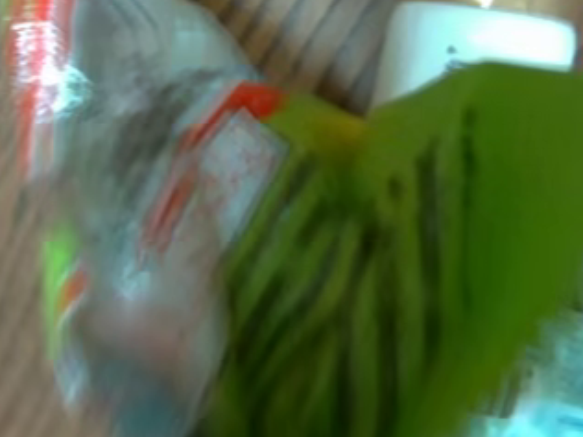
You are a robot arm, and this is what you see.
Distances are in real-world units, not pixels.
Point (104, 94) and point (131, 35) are 18 mm apart.
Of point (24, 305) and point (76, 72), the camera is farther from point (24, 305).
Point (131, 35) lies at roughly 163 mm from the camera.
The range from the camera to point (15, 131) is 215 mm.
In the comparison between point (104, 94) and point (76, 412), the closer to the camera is point (104, 94).
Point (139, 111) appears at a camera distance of 162 mm.
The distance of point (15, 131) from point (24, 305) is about 67 mm.
